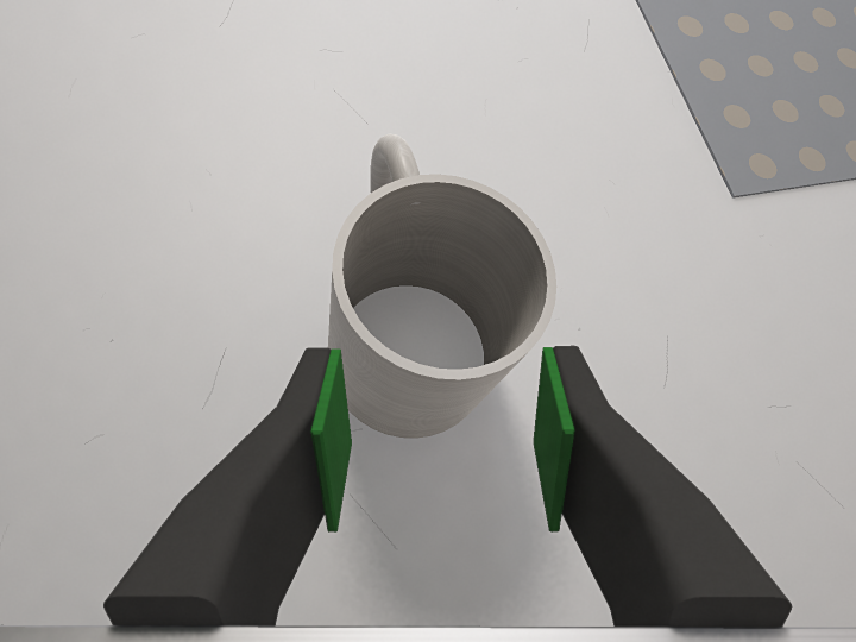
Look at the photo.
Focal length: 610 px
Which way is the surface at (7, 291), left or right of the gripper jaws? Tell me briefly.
I'm going with left.

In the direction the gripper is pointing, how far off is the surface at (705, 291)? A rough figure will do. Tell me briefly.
The surface at (705, 291): 17cm.

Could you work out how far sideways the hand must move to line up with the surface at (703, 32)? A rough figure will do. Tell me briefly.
Close to 16cm right.

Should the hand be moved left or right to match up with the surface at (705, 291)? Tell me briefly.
Right.

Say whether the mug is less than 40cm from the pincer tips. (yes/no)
Yes.

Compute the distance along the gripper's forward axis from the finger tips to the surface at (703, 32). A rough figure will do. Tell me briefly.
Something like 31cm.

